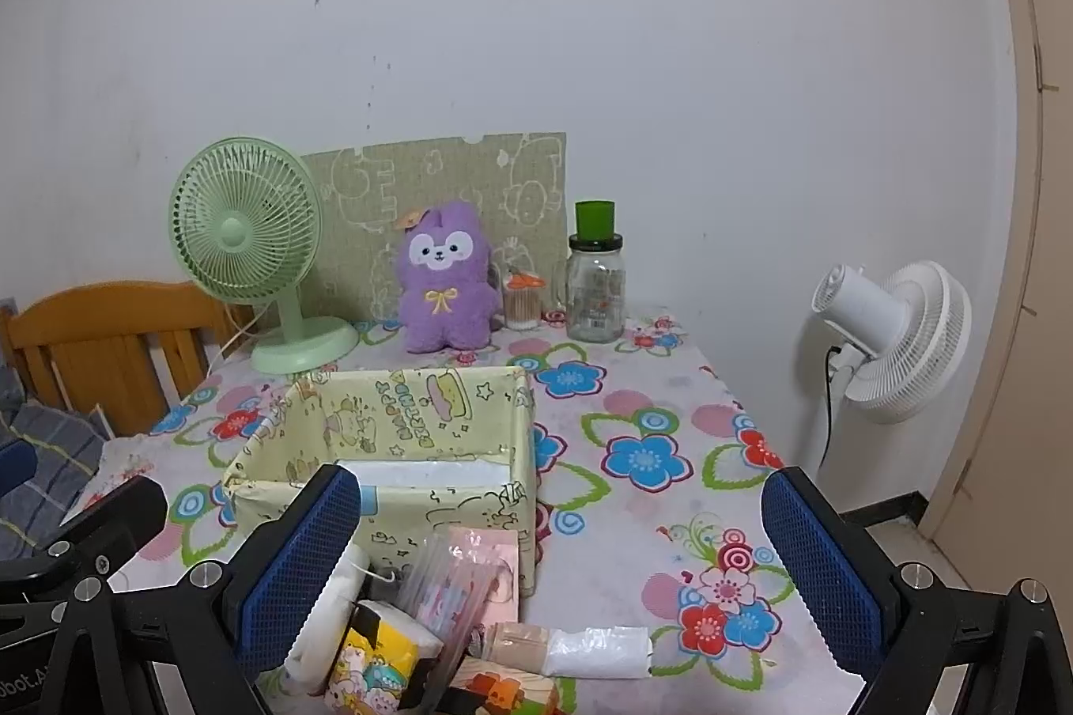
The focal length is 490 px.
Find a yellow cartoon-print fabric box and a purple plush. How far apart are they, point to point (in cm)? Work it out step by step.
Yellow cartoon-print fabric box: pixel (415, 412), depth ≈ 39.5 cm
Purple plush: pixel (451, 305), depth ≈ 64.2 cm
Offset in the image plane ≈ 10.6 cm
Depth offset = 64.2 − 39.5 = 24.7 cm
Total distance = √(offset in the image plane² + depth offset²) = √(10.6² + 24.7²) = 26.9 cm
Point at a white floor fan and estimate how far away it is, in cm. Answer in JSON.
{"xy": [903, 330], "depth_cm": 64.0}
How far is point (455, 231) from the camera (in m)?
0.68
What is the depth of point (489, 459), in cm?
41.1
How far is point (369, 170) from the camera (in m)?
0.69
